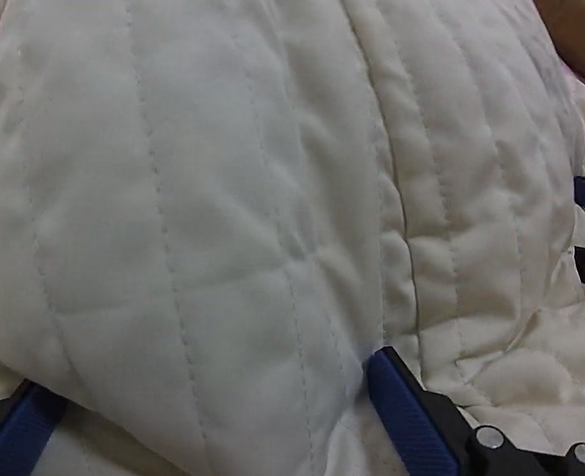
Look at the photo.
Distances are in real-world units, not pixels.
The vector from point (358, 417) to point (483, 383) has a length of 4.5 centimetres.
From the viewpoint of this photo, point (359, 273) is 10.8 centimetres away.
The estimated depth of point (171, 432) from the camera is 7.4 centimetres.
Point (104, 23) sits 7.3 centimetres from the camera.
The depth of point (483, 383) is 11.1 centimetres.
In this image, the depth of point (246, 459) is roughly 7.8 centimetres.
